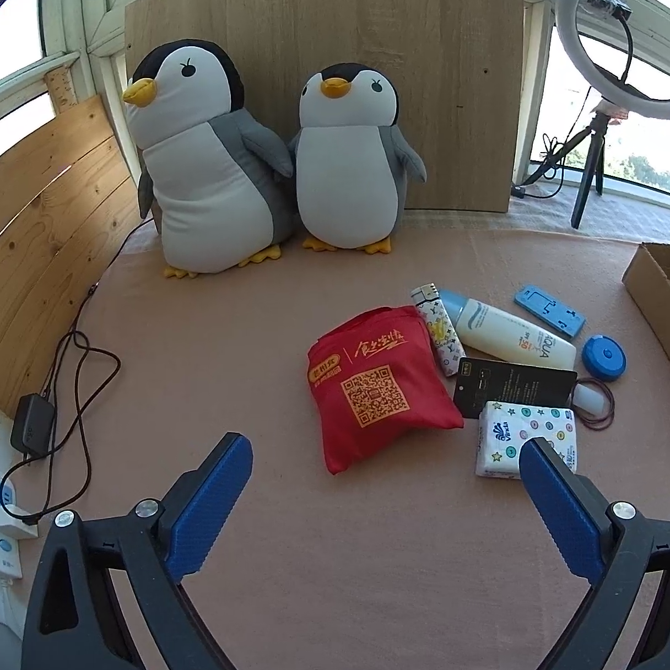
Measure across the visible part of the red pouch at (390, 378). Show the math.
Physical span ≈ 9.2 cm
Edge pixels: (317, 405), (434, 362)
Apparent span = √((434 − 317)² + (405 − 362)²) = 125 px
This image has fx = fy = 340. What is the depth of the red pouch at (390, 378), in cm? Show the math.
Depth = focal length × physical span / apparent span = 340 × 9.2 / 125 = 25.0 cm
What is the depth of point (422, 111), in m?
0.36
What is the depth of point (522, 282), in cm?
35.8
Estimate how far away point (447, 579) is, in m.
0.18
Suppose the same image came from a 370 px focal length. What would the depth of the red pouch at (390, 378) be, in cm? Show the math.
Depth = focal length × physical span / apparent span = 370 × 9.2 / 125 = 27.2 cm
